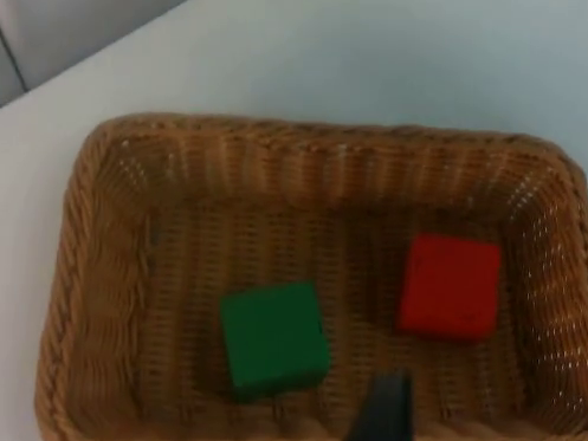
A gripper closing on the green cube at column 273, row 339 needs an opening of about 2 inches.
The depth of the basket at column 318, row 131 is 17 inches.
